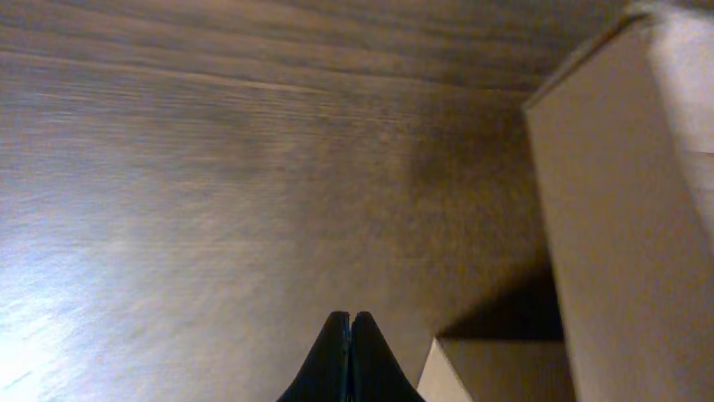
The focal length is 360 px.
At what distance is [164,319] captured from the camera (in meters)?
0.134

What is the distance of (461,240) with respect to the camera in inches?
5.86

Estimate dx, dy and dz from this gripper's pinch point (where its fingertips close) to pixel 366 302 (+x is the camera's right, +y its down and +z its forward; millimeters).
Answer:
(4, 8, 55)

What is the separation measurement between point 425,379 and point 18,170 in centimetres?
17.3

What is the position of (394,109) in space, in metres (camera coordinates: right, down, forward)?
(0.012, -0.032, 0.125)

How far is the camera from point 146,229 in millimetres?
122

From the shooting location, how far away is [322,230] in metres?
0.135

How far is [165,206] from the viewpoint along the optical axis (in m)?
0.120

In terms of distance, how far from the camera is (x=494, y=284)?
0.527 feet

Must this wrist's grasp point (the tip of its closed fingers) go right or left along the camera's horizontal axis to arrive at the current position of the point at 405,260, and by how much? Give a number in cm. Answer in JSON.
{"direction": "right", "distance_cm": 2.0}

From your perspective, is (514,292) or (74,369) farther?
(514,292)

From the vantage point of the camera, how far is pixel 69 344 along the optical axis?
13.0 cm

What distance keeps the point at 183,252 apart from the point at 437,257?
9.7 cm

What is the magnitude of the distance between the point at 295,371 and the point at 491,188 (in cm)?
11.2

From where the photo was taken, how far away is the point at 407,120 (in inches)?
5.00

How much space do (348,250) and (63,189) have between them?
3.77 inches

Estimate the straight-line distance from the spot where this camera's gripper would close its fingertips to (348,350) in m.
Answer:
0.023

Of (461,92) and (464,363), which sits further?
(464,363)

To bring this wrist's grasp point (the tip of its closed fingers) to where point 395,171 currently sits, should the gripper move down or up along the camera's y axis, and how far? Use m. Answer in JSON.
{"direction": "up", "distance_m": 0.045}

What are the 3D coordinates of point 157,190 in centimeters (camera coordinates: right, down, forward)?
(-6.6, -0.4, 11.8)

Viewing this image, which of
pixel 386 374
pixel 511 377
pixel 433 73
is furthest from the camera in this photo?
pixel 511 377

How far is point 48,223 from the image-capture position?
0.115 metres

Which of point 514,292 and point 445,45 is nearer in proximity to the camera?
point 445,45

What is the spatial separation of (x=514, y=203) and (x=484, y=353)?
0.069m

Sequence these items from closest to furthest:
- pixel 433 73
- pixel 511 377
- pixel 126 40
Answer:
pixel 126 40, pixel 433 73, pixel 511 377

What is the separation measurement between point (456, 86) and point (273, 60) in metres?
0.062

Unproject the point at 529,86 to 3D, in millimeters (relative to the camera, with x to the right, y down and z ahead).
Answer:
(63, -42, 132)
